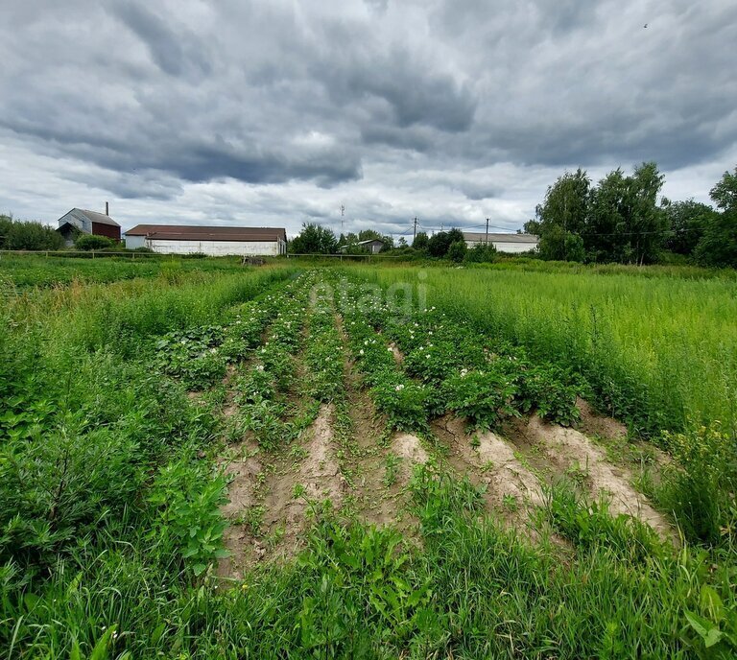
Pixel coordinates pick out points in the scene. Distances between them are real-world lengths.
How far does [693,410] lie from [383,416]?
2927 millimetres

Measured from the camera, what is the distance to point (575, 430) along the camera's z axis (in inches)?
141

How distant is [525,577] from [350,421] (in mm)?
2587

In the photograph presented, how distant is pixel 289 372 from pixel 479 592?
13.5ft

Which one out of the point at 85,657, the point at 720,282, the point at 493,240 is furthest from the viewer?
the point at 493,240

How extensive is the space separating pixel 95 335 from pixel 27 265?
2563 cm

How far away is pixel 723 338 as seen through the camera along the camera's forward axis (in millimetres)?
4332

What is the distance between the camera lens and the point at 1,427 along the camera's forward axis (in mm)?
2617

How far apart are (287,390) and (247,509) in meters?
2.50

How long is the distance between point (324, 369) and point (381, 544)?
3.40 meters

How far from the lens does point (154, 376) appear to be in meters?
4.19

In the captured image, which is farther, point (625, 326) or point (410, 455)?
point (625, 326)

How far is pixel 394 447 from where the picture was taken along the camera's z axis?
3.54 metres

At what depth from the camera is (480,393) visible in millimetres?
3801

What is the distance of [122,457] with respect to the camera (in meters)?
2.41

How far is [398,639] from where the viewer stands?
1691 mm

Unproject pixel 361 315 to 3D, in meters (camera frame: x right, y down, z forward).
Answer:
(-0.21, -0.43, 9.59)

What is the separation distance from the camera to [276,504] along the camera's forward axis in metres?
2.82

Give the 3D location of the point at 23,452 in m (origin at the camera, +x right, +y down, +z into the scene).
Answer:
(-2.25, 0.80, 2.18)

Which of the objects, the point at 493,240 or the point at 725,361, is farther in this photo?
the point at 493,240

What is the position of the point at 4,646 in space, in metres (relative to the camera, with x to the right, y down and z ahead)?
(-1.59, 1.38, 1.45)

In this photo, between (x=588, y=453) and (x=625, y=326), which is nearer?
(x=588, y=453)

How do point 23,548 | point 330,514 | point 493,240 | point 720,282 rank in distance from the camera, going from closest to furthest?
1. point 23,548
2. point 330,514
3. point 720,282
4. point 493,240
